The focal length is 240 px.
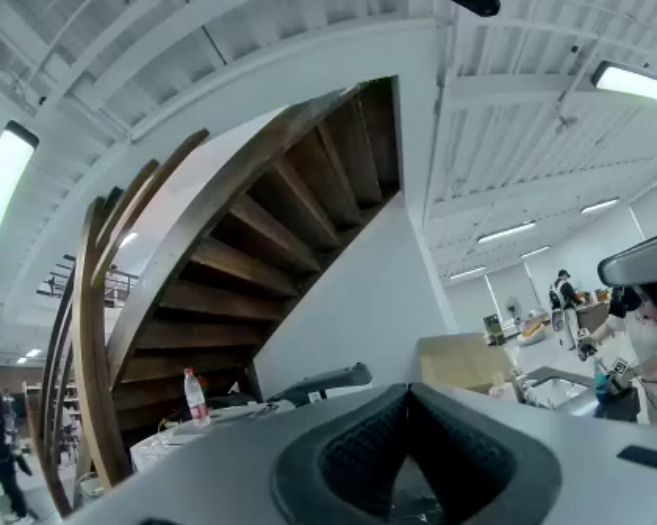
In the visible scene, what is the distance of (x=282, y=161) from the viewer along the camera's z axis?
44.76 inches

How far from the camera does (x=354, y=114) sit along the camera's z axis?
115.8cm

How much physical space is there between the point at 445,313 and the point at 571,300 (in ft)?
11.406

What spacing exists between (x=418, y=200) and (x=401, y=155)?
66.0 centimetres

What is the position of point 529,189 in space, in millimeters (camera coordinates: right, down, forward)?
(2337, -936, 2094)

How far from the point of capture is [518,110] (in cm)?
118.3

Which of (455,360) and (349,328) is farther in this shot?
(349,328)

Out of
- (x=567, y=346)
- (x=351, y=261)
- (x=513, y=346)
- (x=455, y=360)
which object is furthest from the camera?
(x=513, y=346)

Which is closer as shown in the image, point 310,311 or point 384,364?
point 384,364

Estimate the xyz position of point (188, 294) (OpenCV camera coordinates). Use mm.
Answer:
(-745, 160, 1234)

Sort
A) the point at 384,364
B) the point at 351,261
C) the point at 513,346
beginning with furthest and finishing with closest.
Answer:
the point at 513,346, the point at 351,261, the point at 384,364

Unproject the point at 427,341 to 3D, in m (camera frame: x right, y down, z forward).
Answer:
(0.764, 0.637, 1.690)

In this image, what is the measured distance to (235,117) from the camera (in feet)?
3.468

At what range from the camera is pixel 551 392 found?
926mm

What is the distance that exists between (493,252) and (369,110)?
11.922 ft

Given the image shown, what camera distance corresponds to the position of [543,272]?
3.315 m

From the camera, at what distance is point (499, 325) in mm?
3734

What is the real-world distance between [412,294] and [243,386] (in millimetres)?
1795

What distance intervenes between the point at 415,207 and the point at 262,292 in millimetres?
1575

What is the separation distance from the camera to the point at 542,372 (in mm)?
1231

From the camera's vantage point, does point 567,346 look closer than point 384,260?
No

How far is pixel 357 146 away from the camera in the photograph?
4.532 feet

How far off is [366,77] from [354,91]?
3.44 inches
